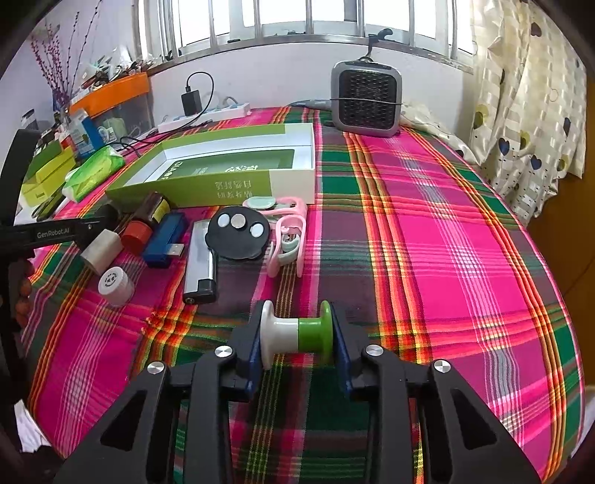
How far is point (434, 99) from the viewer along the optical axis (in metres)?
0.452

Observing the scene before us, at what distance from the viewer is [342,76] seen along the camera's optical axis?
276 mm

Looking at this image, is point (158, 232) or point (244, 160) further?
point (244, 160)

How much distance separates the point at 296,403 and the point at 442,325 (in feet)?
0.314

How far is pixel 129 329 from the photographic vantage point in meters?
0.118

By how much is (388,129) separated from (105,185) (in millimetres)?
499

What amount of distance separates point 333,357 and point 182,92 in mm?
785

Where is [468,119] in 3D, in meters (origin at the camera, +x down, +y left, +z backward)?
(-0.392, -0.518, -0.455)

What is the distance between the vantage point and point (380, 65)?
25.3 cm

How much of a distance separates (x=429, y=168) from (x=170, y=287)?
1.056ft

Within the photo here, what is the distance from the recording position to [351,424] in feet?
0.272

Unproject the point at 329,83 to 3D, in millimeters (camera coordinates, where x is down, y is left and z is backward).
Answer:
(-441, -88, -489)

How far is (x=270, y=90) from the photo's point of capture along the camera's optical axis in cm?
52.1

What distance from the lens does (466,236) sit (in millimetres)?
165

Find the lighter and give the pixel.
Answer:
(200, 260)

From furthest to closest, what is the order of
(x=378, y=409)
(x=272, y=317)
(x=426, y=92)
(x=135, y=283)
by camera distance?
(x=426, y=92)
(x=135, y=283)
(x=272, y=317)
(x=378, y=409)

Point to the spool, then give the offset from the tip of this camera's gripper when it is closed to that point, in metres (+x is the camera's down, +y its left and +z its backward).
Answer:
(297, 335), offset (0.001, 0.000, 0.033)

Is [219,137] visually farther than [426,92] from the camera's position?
No

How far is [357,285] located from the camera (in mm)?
140
